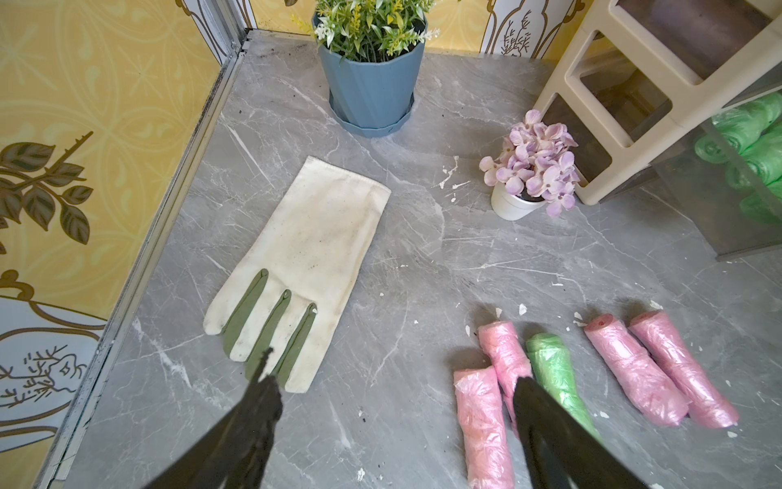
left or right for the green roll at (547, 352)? right
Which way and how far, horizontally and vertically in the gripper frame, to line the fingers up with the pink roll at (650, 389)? right: 0.256 m; down: 0.162 m
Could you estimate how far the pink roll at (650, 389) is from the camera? roughly 0.272 m
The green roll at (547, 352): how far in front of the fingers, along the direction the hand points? roughly 0.137 m
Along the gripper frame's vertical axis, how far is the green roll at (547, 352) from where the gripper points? down: 0.137 m
